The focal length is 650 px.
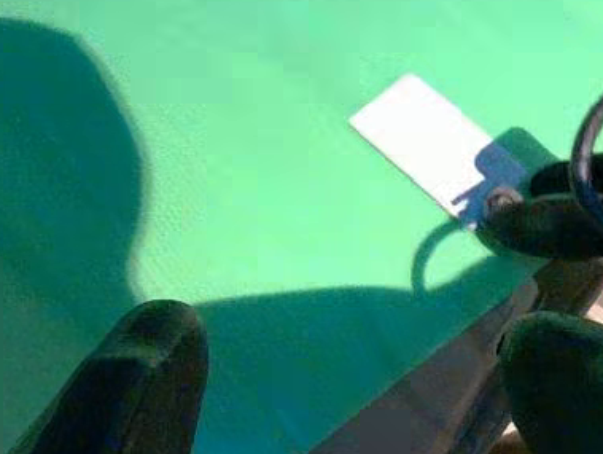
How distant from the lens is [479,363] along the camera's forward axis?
26.9cm

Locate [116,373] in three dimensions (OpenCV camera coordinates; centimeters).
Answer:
(-2.1, 1.7, 7.3)

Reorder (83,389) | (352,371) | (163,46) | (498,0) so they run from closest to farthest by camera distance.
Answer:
(83,389) → (352,371) → (163,46) → (498,0)

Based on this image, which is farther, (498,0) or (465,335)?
(498,0)

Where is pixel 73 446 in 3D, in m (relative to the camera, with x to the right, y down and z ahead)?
(-0.023, 0.022, 0.064)

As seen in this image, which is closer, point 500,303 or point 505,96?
point 500,303

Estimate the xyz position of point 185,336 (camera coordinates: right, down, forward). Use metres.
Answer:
(-0.016, 0.016, 0.091)

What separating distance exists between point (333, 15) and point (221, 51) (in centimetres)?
6.6

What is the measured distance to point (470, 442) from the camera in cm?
25.3

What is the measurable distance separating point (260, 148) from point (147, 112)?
53mm

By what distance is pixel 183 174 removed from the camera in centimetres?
28.4

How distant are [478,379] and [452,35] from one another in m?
0.192

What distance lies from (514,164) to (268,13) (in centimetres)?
14.7

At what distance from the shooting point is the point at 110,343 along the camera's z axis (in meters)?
0.084

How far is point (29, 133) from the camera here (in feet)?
0.921

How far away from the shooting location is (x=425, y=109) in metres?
0.328

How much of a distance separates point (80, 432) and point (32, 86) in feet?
0.855

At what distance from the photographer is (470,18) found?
366mm

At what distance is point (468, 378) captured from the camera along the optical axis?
0.869ft

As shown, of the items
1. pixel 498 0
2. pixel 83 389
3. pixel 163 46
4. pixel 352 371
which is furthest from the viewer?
pixel 498 0

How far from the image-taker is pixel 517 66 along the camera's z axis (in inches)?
14.00

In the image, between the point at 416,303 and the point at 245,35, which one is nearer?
the point at 416,303

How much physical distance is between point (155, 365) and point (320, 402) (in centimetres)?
18.4
